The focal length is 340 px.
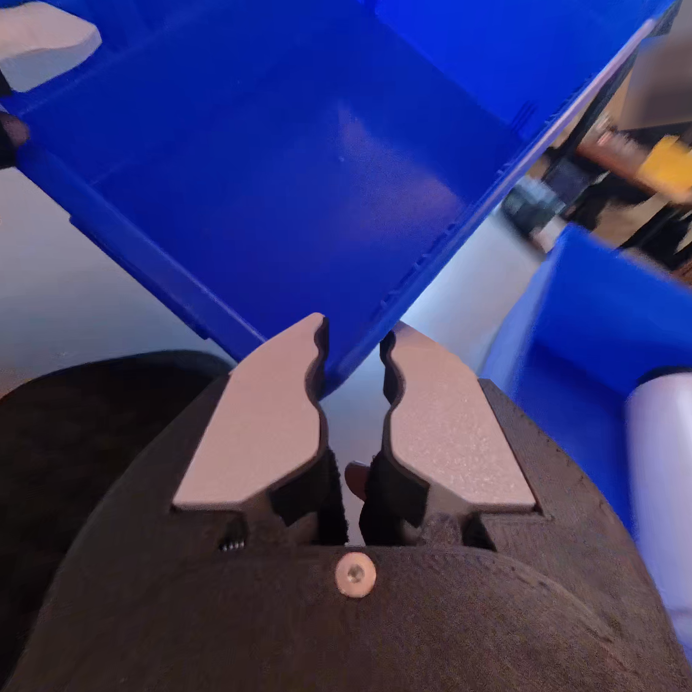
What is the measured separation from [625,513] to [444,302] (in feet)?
0.72

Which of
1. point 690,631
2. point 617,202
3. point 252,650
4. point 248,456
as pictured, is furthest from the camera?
point 617,202

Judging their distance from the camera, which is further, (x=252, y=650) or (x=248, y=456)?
(x=248, y=456)

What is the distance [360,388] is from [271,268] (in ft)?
0.34

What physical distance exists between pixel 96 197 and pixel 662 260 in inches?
90.78

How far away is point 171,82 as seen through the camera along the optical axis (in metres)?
0.20

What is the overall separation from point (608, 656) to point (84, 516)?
6.77 inches

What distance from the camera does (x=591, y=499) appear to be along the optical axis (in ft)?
0.21

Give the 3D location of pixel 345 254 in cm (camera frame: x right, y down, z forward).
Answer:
(0.0, -6.0, 22.1)

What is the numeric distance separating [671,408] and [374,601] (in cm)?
30.9

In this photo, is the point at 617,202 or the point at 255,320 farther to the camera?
the point at 617,202

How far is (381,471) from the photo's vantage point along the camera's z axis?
7.8 cm

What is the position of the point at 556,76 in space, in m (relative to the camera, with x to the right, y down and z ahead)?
(0.143, -0.183, 0.224)

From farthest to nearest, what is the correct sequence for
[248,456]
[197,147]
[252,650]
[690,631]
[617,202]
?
1. [617,202]
2. [197,147]
3. [690,631]
4. [248,456]
5. [252,650]

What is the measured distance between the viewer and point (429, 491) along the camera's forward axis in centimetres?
6.7

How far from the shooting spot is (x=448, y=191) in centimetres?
24.2

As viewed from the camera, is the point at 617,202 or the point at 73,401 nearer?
the point at 73,401

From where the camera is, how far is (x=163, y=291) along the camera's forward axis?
0.14m

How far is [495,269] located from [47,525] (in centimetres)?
45.0

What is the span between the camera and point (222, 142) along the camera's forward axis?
0.745ft

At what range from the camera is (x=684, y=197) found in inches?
47.65

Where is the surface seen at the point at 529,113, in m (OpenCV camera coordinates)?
(0.137, -0.173, 0.247)

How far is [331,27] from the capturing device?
262 mm
